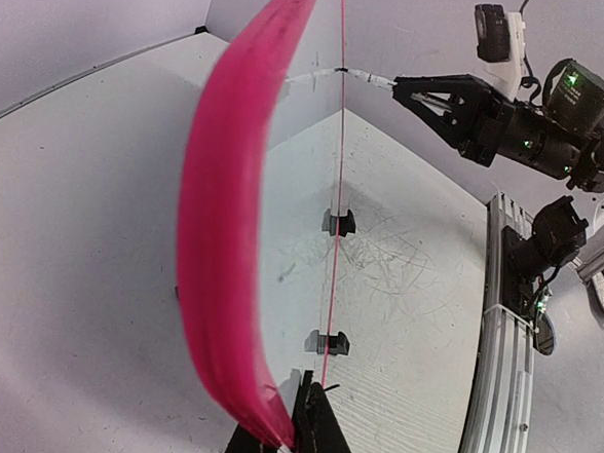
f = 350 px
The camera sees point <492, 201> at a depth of 65.5 centimeters.
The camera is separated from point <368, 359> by 34.5 centimeters.
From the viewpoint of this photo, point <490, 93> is 26.8 centimeters away.
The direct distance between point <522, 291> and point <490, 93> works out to 37.1 centimeters.
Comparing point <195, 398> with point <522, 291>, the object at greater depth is point <522, 291>.
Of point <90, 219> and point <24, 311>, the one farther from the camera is point <90, 219>.
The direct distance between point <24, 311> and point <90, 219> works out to 12.0 centimeters.
